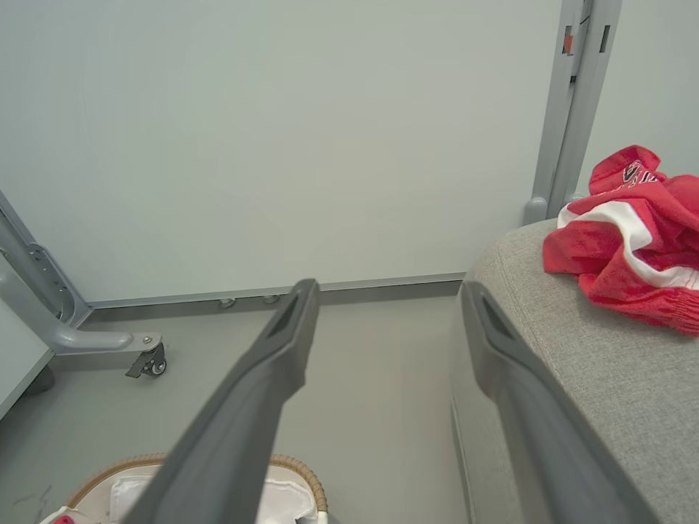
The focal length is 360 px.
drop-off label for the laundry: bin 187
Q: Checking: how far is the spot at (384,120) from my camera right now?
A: Approx. 55.5 centimeters.
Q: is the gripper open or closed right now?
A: the gripper is open.
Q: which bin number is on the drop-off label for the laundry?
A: bin 187
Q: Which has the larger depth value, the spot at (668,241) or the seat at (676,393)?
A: The spot at (668,241).
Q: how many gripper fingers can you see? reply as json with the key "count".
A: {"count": 2}
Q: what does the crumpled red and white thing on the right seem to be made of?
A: soft fabric
